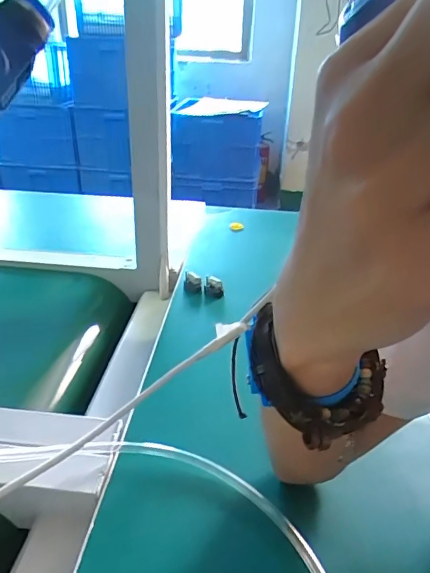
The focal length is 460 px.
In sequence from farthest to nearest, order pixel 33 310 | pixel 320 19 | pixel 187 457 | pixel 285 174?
1. pixel 285 174
2. pixel 320 19
3. pixel 33 310
4. pixel 187 457

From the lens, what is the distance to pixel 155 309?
2.136 ft

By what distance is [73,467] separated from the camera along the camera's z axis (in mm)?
382

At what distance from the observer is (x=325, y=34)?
90.19 inches

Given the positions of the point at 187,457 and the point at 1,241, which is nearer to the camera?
the point at 187,457

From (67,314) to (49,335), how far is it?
0.040m

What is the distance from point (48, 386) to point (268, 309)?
21.79 inches

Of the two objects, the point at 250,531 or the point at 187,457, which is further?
the point at 187,457

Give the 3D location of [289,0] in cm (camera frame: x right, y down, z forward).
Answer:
(41.3, -157.7, 250.9)

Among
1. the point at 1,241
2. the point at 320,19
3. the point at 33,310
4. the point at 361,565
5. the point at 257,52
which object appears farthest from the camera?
the point at 257,52

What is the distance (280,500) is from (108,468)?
0.143 m

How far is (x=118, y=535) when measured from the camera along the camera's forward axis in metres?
0.336

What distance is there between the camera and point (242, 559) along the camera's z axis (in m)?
0.322

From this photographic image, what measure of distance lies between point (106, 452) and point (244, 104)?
6.780 feet

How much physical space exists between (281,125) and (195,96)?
558 millimetres

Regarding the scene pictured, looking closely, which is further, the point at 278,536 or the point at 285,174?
the point at 285,174

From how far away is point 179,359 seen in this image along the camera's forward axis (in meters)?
0.539

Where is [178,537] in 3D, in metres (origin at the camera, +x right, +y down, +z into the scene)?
(-0.027, 0.185, 0.335)

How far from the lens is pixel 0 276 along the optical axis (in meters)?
0.642

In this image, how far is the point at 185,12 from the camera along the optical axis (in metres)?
1.932

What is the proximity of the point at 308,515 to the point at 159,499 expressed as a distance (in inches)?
4.59

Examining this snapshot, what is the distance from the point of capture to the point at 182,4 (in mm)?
1828

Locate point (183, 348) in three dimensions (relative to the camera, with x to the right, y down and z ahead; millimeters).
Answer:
(-37, 75, 549)
